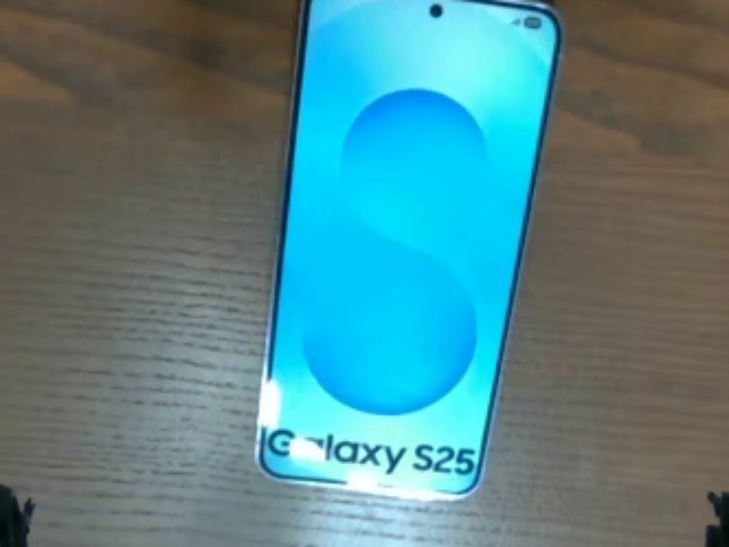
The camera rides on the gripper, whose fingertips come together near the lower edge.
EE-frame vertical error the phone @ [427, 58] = 42 millimeters up.
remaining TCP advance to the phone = 124 millimeters.
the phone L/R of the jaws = Right.
